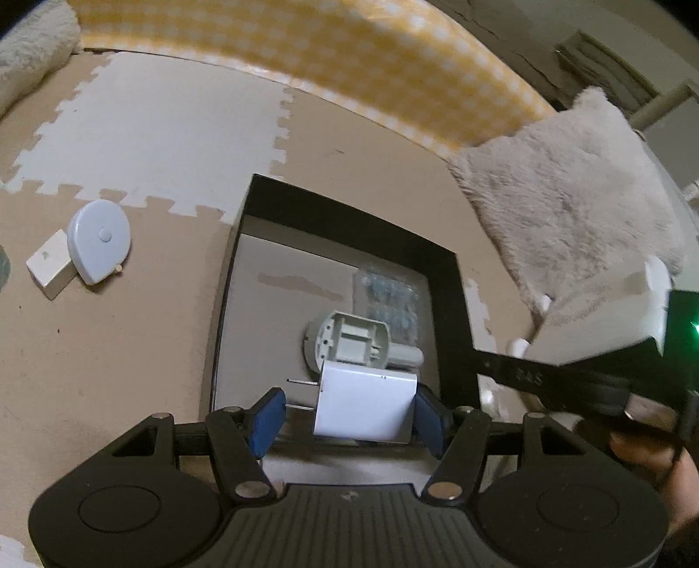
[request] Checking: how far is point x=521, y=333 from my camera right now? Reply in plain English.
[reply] Point x=521, y=333 is at a depth of 45.1 centimetres.
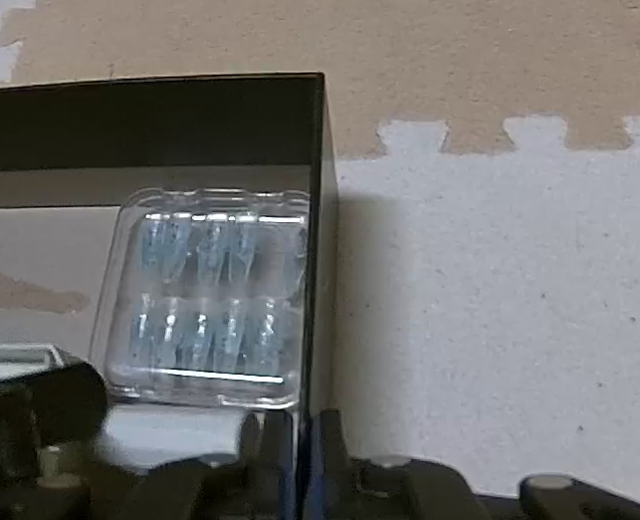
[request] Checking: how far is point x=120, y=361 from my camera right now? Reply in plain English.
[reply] Point x=120, y=361 is at a depth of 23.4 centimetres.
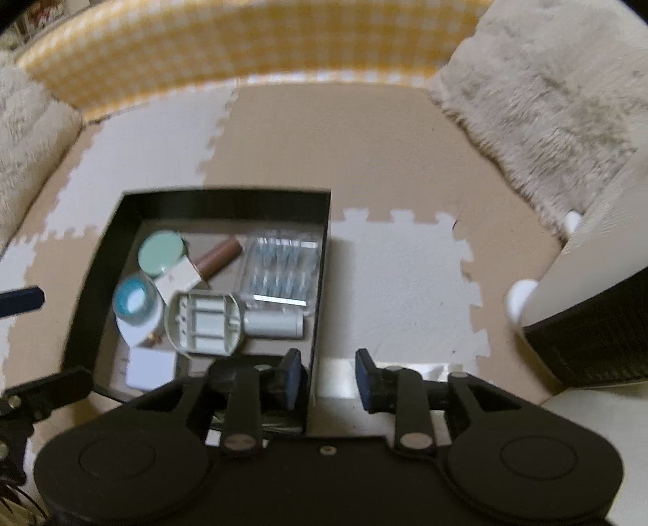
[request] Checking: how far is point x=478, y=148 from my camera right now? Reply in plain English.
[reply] Point x=478, y=148 is at a depth of 35.2 centimetres.
